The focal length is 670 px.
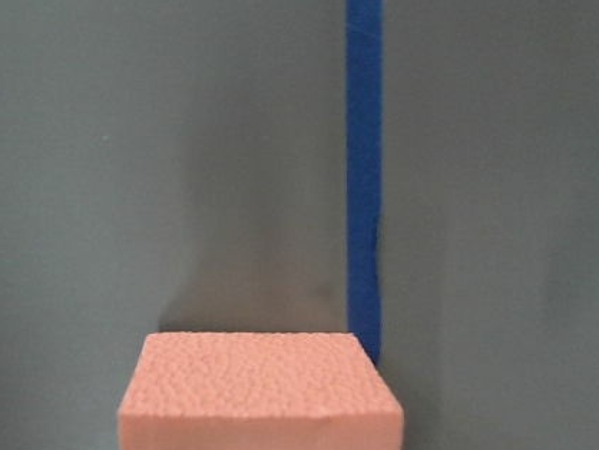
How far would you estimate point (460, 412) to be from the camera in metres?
0.197

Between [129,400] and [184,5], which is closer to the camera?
[129,400]

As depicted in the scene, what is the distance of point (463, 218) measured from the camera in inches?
7.50

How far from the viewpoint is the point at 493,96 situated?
187 millimetres

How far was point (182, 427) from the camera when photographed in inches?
5.26

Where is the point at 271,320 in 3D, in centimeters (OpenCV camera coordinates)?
(-0.8, 2.8, 19.2)

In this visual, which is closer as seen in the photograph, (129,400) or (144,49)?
(129,400)

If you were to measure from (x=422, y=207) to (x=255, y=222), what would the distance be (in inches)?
1.86

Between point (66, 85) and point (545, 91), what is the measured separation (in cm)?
13.2

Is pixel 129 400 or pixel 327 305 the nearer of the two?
pixel 129 400

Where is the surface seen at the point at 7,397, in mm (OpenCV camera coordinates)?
(-87, 51, 193)

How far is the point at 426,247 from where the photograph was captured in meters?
0.191

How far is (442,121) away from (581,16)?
0.046 meters

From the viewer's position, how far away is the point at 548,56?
7.33 inches

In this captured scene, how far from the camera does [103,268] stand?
7.45 inches

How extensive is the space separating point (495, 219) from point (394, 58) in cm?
5.3

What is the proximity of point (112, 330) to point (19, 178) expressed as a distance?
5.1 centimetres

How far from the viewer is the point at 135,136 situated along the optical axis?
7.29 inches

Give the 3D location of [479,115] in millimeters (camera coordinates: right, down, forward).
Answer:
(50, -30, 187)

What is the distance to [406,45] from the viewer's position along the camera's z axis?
7.27 inches

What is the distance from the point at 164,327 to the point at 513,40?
126 mm
